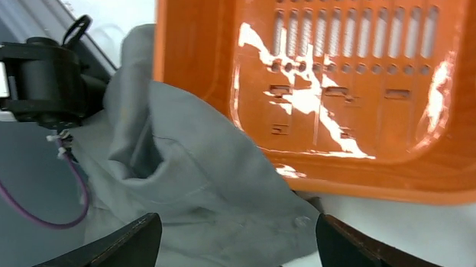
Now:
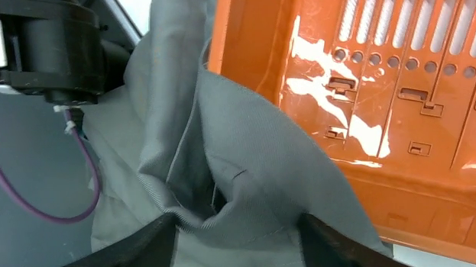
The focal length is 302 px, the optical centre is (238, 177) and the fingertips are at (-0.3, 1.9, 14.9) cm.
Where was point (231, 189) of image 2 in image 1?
[166, 153]
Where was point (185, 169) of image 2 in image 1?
[145, 157]
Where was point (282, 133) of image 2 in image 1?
[203, 115]
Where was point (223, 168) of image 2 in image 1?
[163, 144]
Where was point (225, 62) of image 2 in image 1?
[168, 74]
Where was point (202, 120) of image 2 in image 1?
[151, 115]
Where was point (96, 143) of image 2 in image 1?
[84, 162]
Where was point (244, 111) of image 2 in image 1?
[177, 104]
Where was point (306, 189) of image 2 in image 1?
[223, 150]
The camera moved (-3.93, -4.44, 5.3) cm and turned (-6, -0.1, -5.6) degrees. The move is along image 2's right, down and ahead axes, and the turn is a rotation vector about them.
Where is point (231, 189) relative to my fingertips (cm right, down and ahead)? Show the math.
In image 1: (166, 153)
Lens distortion: small
Corrected for the turn = (166, 153) rotated by (6, 0.1, 5.6) degrees = (170, 114)
Shift in y = 114 - 189 = -75 px
Pixels from centre = 114 - 177 = -63 px
Depth = (focal length × move down - pixels from centre × move ahead) / shift = (302 × (-4.44) - (-63) × 5.3) / (-75) = (-1340.88 - (-333.9)) / (-75) = -1006.98 / (-75) = 13.4 cm
Right of the camera = (x - centre x) × depth / focal length = (231 - 238) × 13.4 / 302 = -0.3 cm
Down from the camera = (y - centre y) × depth / focal length = (189 - 177) × 13.4 / 302 = 0.5 cm
From the fingertips = (right, down, depth) - fingertips = (-0.3, 0.5, 13.4) - (-0.3, 1.9, 14.9) = (0.0, -1.4, -1.5) cm
Is that point where the fingertips would close? no
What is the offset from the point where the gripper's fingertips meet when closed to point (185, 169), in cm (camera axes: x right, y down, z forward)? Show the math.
In image 1: (145, 157)
Lens distortion: small
Corrected for the turn = (145, 157) rotated by (6, 0.1, 5.6) degrees = (148, 116)
Shift in y = 116 - 169 = -53 px
Pixels from centre = 116 - 177 = -61 px
Depth = (focal length × move down - pixels from centre × move ahead) / shift = (302 × (-4.44) - (-61) × 5.3) / (-53) = (-1340.88 - (-323.3)) / (-53) = -1017.58 / (-53) = 19.2 cm
Right of the camera = (x - centre x) × depth / focal length = (185 - 238) × 19.2 / 302 = -3.4 cm
Down from the camera = (y - centre y) × depth / focal length = (169 - 177) × 19.2 / 302 = -0.5 cm
From the fingertips = (right, down, depth) - fingertips = (-3.4, -0.5, 19.2) - (-0.3, 1.9, 14.9) = (-3.1, -2.4, 4.3) cm
Is that point where the fingertips would close? no
